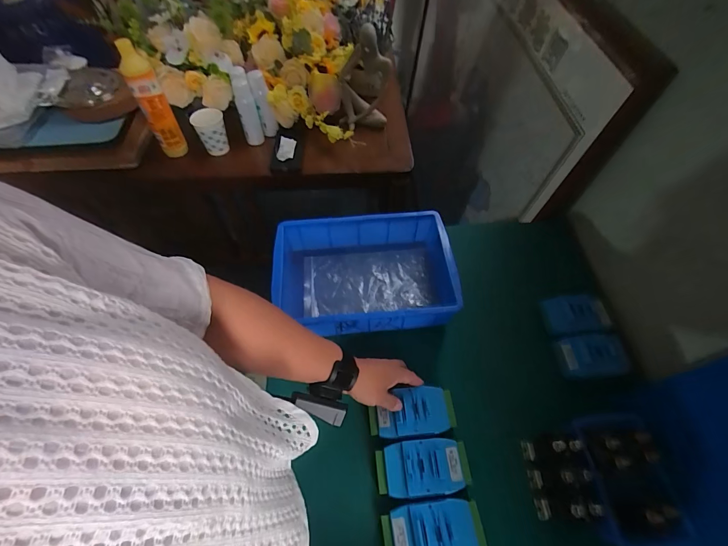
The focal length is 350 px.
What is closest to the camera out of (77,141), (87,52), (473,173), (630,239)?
(630,239)

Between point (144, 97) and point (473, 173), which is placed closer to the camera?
point (144, 97)

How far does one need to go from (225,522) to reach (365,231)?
1.657 feet

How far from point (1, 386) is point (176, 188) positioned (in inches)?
34.53

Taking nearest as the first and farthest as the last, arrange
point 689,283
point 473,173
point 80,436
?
point 80,436 → point 689,283 → point 473,173

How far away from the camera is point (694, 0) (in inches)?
19.36

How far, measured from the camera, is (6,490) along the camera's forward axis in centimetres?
13.7

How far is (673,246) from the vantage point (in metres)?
0.52

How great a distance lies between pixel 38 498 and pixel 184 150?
904mm

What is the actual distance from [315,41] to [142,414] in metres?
0.99

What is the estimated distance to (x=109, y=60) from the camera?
102.7 centimetres

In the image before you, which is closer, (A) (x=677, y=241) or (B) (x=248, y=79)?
(A) (x=677, y=241)

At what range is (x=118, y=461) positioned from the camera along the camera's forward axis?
16.6 centimetres

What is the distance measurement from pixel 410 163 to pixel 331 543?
750 mm

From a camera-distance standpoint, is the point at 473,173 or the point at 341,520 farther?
the point at 473,173

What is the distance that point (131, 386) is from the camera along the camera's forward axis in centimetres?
18.3

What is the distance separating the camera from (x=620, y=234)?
2.013ft

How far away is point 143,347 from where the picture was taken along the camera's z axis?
0.20 m

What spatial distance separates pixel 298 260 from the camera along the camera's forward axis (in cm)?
66.5

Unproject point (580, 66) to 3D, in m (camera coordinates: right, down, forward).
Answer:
(0.724, -0.693, 1.173)

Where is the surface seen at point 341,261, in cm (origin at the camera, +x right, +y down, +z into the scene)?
(-4.2, -2.2, 66.4)

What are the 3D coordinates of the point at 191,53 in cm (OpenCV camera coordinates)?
(-40.3, -51.2, 81.7)

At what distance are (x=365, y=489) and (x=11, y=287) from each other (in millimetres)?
494
